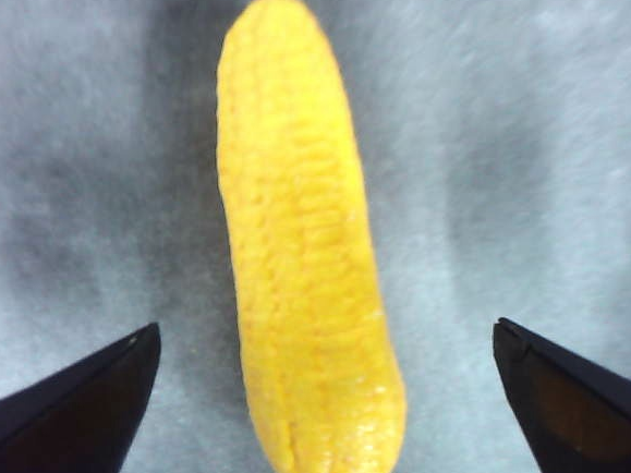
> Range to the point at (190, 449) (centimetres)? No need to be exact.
17 cm
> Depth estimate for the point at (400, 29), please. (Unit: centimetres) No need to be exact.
16 cm
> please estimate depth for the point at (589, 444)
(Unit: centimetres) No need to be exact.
9 cm
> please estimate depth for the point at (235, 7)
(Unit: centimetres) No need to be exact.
16 cm
